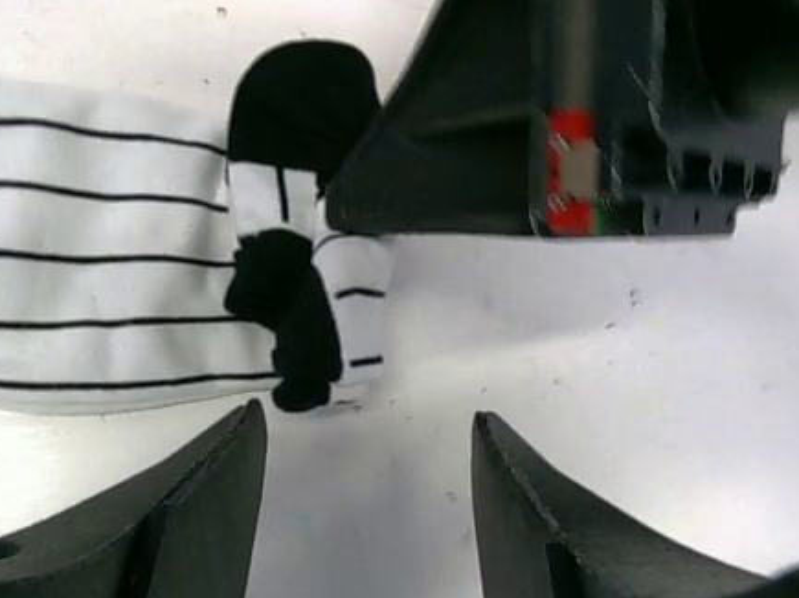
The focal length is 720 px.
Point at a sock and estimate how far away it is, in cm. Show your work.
Location: (24, 243)
Endpoints: (31, 85), (54, 411)
Size in pixels = √((54 − 31)² + (411 − 85)²) = 327 px
Physical size ≈ 8.8 cm
Depth = focal length × physical size ÷ size in pixels = 720 × 8.8 ÷ 327 = 19.4 cm
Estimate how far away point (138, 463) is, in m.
0.196
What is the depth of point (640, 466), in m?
0.262
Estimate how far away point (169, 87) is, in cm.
20.6
